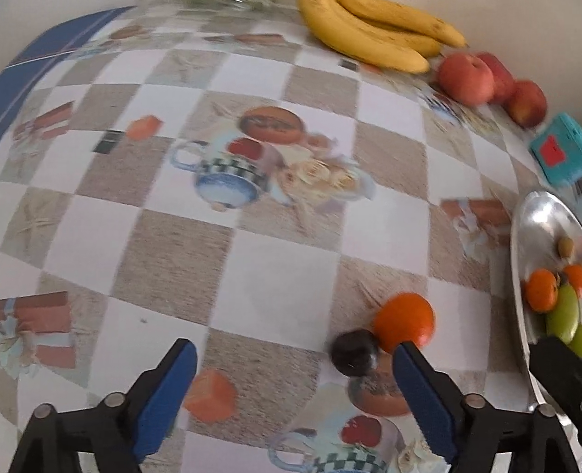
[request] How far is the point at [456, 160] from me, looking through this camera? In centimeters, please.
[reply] 22.7
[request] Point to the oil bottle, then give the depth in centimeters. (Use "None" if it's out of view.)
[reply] None
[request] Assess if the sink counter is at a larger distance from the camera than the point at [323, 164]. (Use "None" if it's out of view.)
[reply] None
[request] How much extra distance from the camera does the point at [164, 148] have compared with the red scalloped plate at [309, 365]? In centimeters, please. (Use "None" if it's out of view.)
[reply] None
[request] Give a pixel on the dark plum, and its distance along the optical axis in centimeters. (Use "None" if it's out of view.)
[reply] [354, 356], 13.3 centimeters
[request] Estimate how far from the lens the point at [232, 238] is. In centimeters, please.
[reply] 17.0
